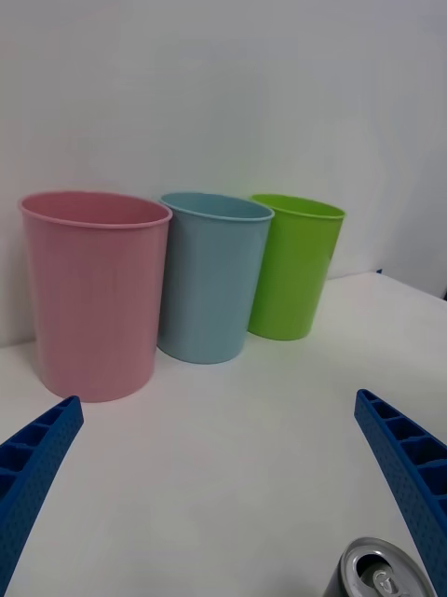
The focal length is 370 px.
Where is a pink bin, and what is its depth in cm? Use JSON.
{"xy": [97, 281], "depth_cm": 37.5}
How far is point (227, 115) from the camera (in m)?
0.564
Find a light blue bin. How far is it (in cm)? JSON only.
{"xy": [213, 257], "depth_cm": 47.3}
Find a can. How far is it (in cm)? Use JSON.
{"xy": [363, 566], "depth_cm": 21.6}
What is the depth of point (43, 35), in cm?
39.4
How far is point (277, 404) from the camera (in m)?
0.489
